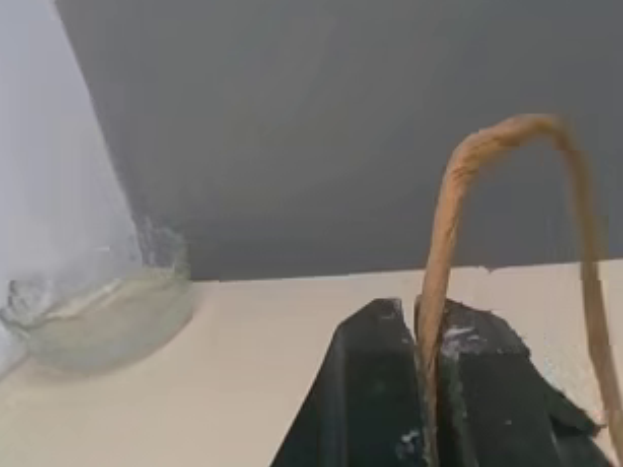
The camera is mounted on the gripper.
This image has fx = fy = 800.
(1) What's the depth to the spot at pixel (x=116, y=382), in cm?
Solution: That's 63.7 centimetres.
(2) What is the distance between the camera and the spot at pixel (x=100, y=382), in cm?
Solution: Maybe 64.4 centimetres.
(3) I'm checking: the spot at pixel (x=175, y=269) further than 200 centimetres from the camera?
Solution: no
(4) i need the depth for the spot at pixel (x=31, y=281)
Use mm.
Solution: Its depth is about 732 millimetres.
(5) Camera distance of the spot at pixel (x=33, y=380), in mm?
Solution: Roughly 678 millimetres.
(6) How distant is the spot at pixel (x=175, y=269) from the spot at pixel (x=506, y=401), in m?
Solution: I get 0.656 metres.
